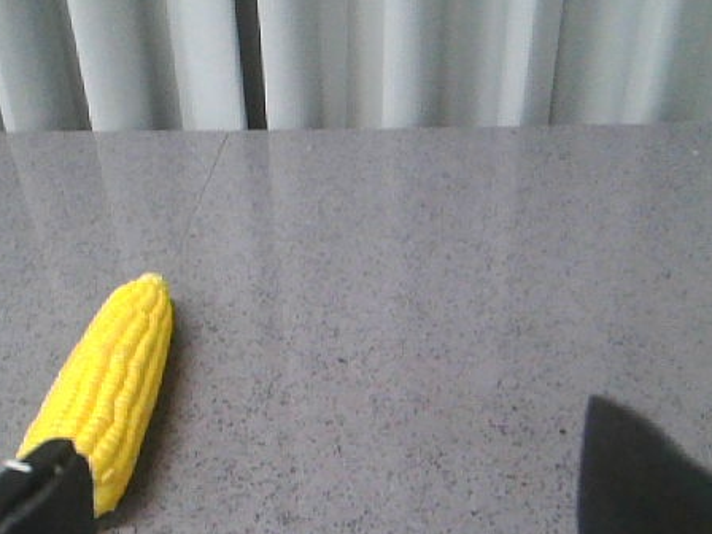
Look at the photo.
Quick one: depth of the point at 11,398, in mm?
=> I'd say 424 millimeters.
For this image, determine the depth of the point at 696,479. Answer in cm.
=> The depth is 9.4 centimeters.
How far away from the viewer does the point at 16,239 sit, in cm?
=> 57.8 centimeters or so.
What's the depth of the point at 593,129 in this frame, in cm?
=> Roughly 74.7 centimeters.
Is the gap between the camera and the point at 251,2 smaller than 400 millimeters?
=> No.
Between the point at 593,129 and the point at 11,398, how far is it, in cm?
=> roughly 56.0 centimeters
